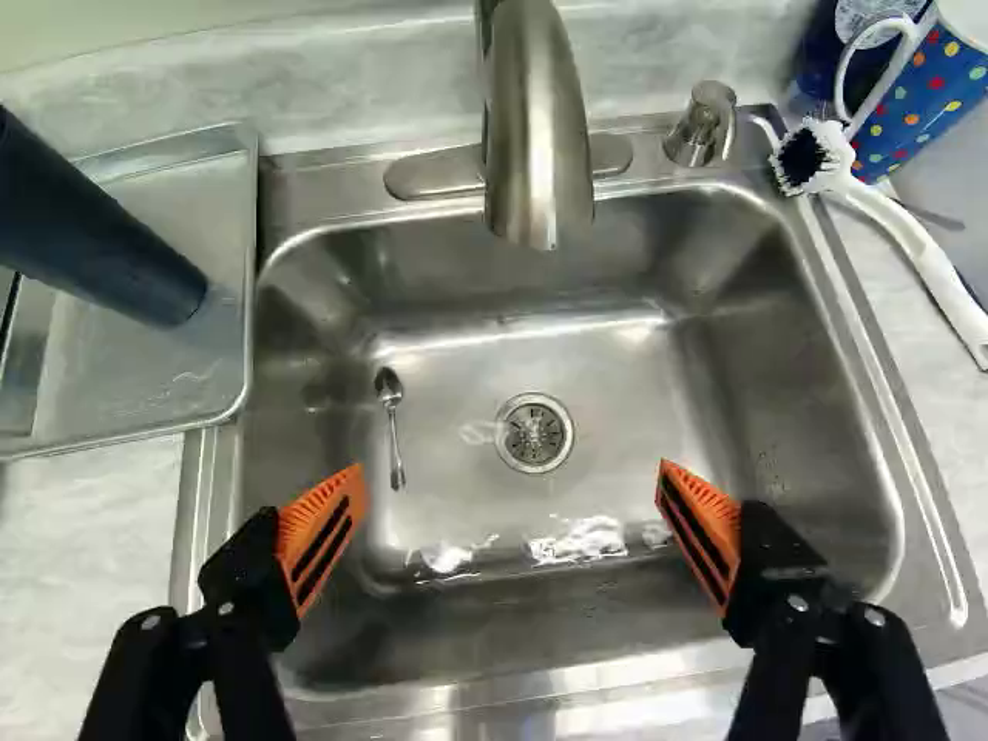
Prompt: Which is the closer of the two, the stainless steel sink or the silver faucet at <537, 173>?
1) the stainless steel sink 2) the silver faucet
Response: 2

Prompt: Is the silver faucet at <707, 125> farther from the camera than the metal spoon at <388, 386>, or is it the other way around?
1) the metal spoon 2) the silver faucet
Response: 1

